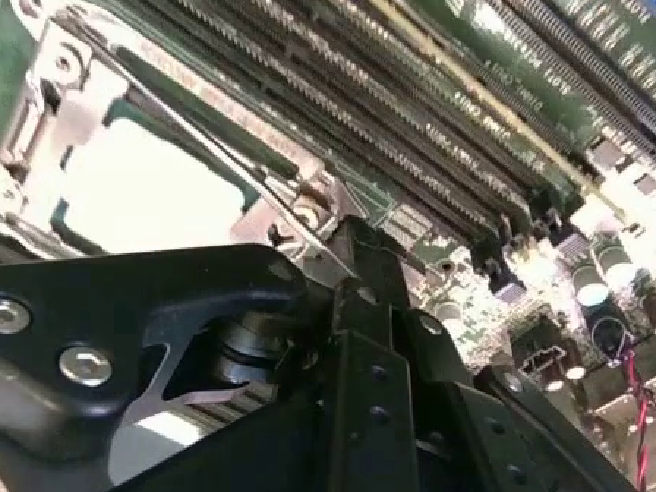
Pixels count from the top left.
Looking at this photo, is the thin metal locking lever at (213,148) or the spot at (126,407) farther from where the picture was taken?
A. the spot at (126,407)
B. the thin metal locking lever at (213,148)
B. the thin metal locking lever at (213,148)
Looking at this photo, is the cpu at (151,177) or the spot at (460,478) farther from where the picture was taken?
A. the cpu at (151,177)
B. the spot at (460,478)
A. the cpu at (151,177)
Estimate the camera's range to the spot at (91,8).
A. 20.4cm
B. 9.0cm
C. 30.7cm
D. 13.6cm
D. 13.6cm
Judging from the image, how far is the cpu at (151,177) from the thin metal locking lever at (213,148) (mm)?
19mm
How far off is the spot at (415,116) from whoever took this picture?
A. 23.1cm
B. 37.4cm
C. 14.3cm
C. 14.3cm
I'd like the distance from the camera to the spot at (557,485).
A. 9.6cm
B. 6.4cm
A. 9.6cm
